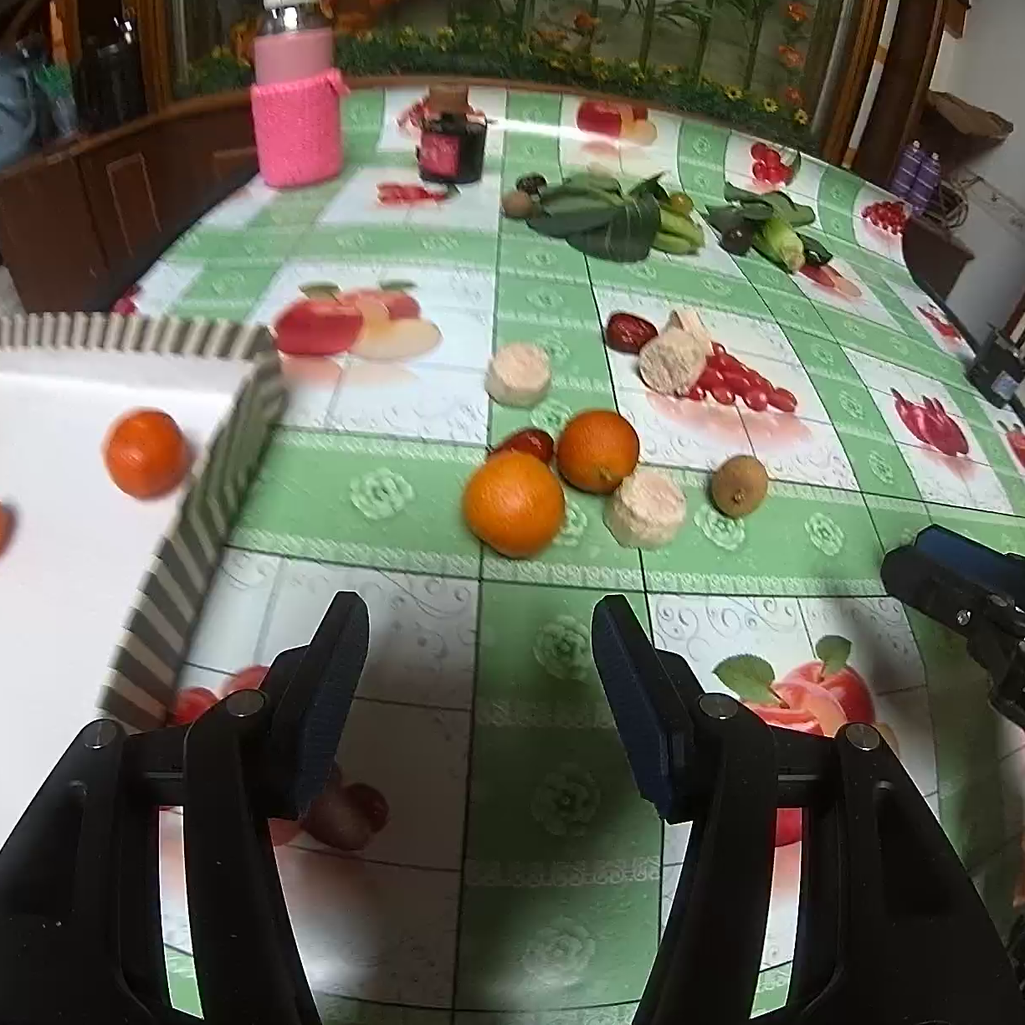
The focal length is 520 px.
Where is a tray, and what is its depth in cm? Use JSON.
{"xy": [100, 615], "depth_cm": 13.7}
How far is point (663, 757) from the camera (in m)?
0.069
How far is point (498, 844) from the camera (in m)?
0.118
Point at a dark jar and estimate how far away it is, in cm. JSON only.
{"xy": [453, 135], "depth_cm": 35.7}
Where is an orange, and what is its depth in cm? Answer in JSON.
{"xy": [515, 498], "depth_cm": 15.9}
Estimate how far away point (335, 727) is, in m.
0.087
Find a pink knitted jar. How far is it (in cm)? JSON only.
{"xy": [296, 116], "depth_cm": 32.5}
